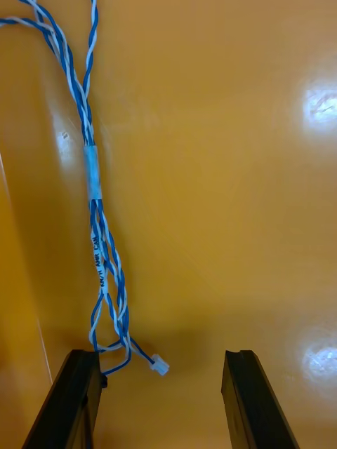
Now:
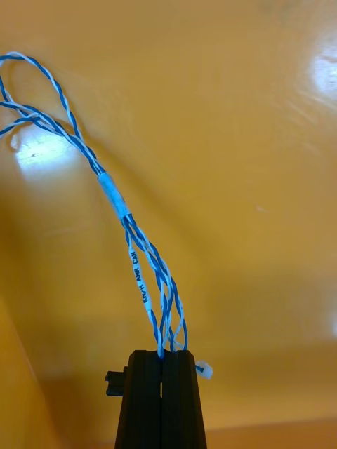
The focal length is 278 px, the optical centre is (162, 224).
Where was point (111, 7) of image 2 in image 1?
[237, 38]
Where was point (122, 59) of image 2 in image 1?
[238, 96]
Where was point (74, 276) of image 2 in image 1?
[133, 325]
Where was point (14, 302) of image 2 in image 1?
[53, 347]
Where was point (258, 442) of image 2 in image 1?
out of view
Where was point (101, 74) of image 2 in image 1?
[210, 107]
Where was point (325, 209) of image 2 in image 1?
out of view
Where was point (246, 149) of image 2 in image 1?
out of view
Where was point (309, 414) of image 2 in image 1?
out of view
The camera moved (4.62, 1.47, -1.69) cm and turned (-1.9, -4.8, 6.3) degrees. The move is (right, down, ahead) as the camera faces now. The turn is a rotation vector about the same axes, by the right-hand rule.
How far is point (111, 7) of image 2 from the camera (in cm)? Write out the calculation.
In image 1: (237, 38)
Lens distortion: too large to triangulate
Depth by eye ~ 10.7 cm
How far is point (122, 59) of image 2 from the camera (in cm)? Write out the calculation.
In image 1: (238, 96)
Lens distortion: small
Without the rotation = (238, 96) rotated by (1.9, 4.8, -6.3) degrees = (249, 72)
Disparity in x = 249 - 122 = 127 px
Pixels from centre = 249 - 162 = 87 px
Depth = (focal length * move right - pixels from centre * move ahead) / disparity = (278 * 4.62 - 87 * (-1.69)) / 127 = (1284.36 - (-147.03)) / 127 = 1431.39 / 127 = 11.3 cm
